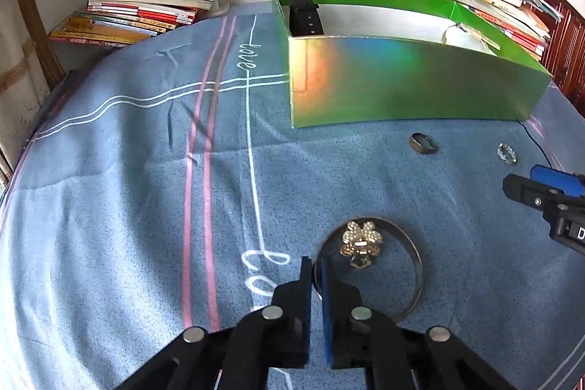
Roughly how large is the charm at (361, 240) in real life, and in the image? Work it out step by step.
Real size ~ 2.6 cm
Edges: (355, 268), (366, 222)
Size in pixels = sqrt((366 - 355)**2 + (268 - 222)**2) = 47 px
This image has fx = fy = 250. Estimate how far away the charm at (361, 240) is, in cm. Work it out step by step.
Depth = focal length * real size / size in pixels = 250 * 2.6 / 47 = 13.8 cm
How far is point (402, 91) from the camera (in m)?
0.16
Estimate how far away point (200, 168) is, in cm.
16.0
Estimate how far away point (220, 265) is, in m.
0.13
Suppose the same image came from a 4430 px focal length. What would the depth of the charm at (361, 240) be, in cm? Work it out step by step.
Depth = focal length * real size / size in pixels = 4430 * 2.6 / 47 = 245.1 cm
